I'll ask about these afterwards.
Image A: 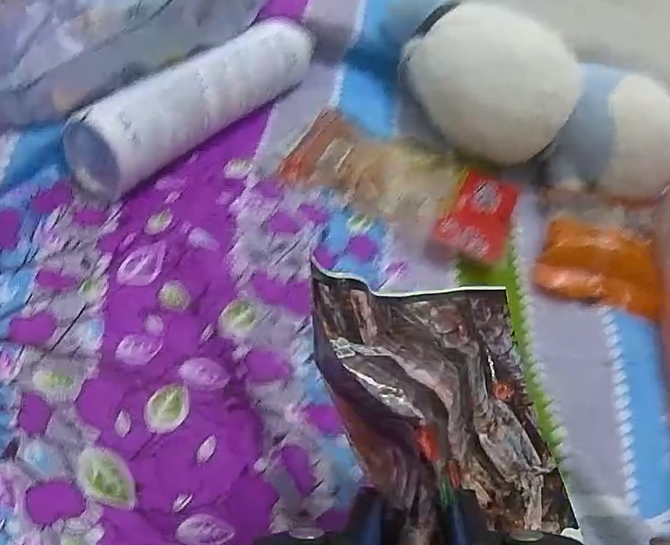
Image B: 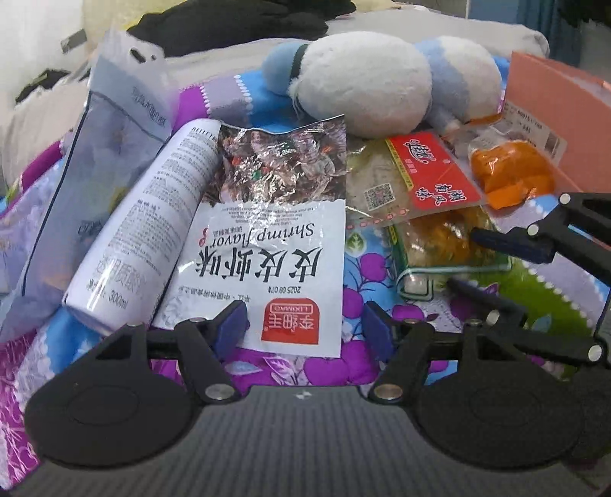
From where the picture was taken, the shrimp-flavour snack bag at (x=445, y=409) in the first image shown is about 0.148 metres away.
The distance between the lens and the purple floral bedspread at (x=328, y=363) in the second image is 0.137 metres.
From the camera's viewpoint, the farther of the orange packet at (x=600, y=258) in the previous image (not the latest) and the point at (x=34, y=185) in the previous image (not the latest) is the orange packet at (x=600, y=258) in the previous image (not the latest).
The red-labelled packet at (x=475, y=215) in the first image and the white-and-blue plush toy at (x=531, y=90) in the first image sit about 0.105 metres from each other.
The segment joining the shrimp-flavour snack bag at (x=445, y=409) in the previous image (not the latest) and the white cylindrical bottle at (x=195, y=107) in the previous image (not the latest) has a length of 0.309 metres.
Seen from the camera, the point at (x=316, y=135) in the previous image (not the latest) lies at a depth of 0.456 metres.
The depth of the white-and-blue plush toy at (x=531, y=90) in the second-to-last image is 0.441 metres.
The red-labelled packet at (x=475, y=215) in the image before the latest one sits 0.434 metres from the camera.
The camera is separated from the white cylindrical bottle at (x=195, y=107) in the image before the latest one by 0.398 metres.
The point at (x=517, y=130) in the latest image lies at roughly 0.225 metres from the camera.
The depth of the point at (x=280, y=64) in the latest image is 0.254 metres.
